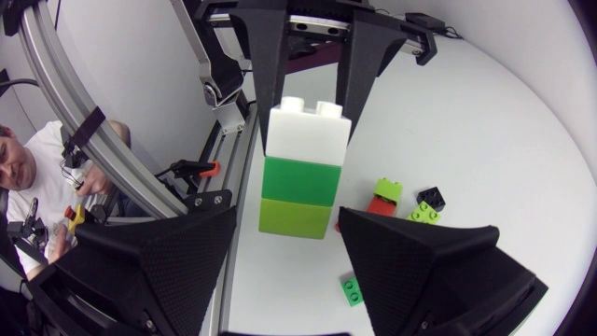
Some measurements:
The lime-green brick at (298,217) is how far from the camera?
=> approximately 9.1 centimeters
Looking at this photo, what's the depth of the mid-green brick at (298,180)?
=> approximately 8.6 centimeters
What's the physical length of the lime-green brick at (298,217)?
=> approximately 3.1 centimeters
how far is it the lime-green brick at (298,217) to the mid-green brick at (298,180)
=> approximately 1.8 centimeters
